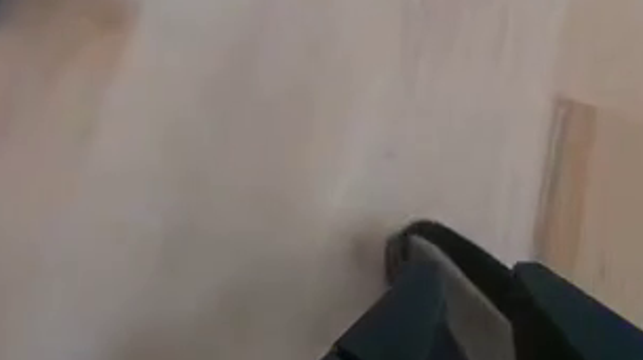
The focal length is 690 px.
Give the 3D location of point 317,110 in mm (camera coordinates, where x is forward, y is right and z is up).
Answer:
(138, 0, 14)

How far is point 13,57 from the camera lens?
0.429ft

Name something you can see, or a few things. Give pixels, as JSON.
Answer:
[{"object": "thin dark rubber band", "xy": [454, 289]}]

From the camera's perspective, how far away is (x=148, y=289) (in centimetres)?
12.4

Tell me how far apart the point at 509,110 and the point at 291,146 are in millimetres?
48

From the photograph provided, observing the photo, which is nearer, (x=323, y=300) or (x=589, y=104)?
(x=323, y=300)

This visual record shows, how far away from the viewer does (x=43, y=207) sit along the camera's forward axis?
0.410 feet

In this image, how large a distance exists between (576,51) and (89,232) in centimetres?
10.9

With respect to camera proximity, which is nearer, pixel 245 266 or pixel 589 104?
pixel 245 266

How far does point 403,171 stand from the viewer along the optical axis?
137 mm

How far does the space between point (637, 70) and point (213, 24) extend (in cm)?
9.6

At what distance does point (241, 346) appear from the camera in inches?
4.87

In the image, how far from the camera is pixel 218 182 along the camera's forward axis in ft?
0.429

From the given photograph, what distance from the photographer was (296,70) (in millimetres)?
139

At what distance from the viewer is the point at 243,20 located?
14.0cm

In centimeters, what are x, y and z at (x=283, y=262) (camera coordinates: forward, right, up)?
(12.9, -0.6, -1.5)
